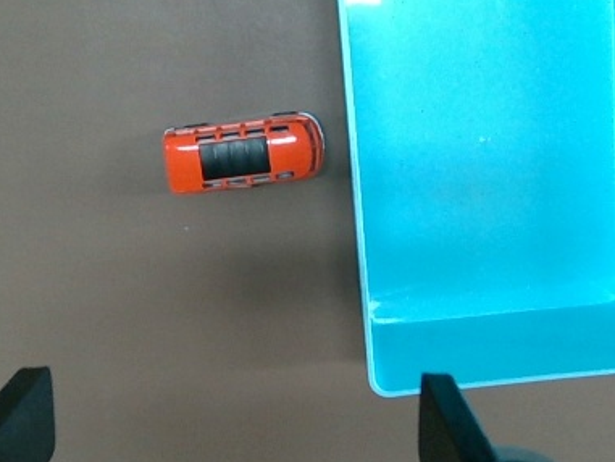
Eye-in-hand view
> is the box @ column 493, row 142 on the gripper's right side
Yes.
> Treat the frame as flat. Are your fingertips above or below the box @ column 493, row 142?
The fingertips appear below the box @ column 493, row 142 in the frame.
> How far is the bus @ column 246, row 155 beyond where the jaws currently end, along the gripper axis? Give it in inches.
Close to 11.5 in.
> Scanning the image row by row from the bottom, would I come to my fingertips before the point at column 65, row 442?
No.
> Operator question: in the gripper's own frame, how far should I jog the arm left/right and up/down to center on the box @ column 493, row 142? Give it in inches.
Move the gripper 7.3 in to the right and 1.3 in up.
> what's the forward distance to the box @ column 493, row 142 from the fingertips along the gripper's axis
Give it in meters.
0.352 m along the approach axis.
